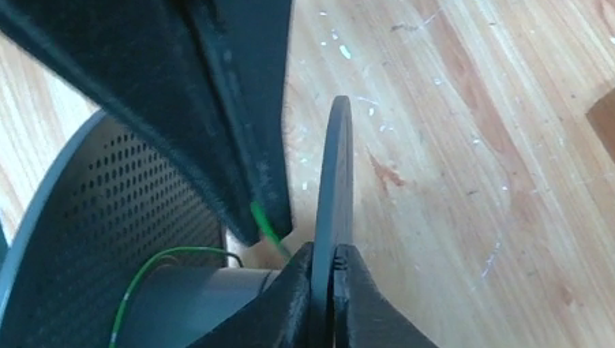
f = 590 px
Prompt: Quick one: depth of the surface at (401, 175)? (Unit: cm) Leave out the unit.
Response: 31.4

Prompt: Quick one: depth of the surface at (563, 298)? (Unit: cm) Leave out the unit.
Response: 29.1

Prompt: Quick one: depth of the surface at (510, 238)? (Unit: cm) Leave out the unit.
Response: 30.0

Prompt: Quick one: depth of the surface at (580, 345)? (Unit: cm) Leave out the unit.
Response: 28.5

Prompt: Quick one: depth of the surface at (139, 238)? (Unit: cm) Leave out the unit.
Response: 19.2

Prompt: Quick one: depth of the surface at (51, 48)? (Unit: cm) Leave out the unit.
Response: 7.9

